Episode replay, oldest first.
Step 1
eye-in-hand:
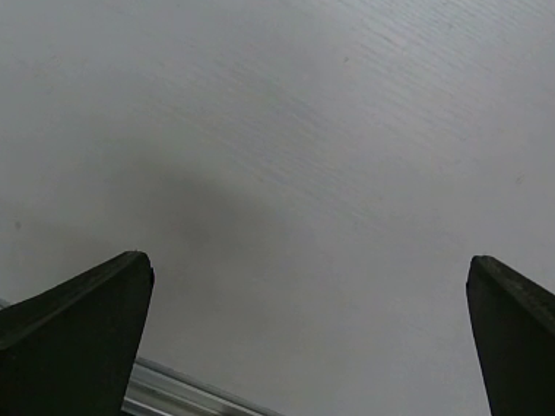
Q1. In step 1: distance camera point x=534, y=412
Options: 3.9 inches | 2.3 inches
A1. 3.9 inches

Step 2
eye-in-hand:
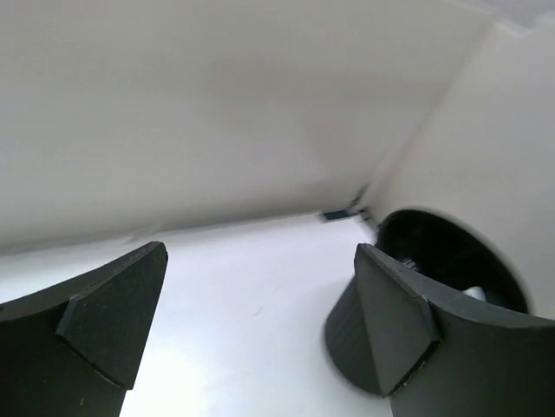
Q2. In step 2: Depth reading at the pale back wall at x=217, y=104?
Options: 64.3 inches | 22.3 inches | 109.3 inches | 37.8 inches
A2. 22.3 inches

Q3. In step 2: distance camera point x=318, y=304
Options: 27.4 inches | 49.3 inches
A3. 27.4 inches

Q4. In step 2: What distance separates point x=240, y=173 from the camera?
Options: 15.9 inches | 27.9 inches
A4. 27.9 inches

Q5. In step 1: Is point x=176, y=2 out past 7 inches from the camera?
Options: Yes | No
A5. Yes

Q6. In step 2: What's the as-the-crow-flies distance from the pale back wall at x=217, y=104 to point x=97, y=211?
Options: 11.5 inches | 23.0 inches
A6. 11.5 inches

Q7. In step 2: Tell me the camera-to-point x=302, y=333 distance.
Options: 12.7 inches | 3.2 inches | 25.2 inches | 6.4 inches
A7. 25.2 inches

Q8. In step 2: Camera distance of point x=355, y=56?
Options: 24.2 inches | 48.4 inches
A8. 24.2 inches

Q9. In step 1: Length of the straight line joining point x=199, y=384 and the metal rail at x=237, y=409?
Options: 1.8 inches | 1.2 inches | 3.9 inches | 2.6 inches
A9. 1.2 inches

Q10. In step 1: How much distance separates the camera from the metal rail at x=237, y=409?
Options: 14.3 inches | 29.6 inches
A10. 14.3 inches

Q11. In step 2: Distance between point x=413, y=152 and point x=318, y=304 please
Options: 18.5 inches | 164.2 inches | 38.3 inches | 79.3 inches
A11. 18.5 inches

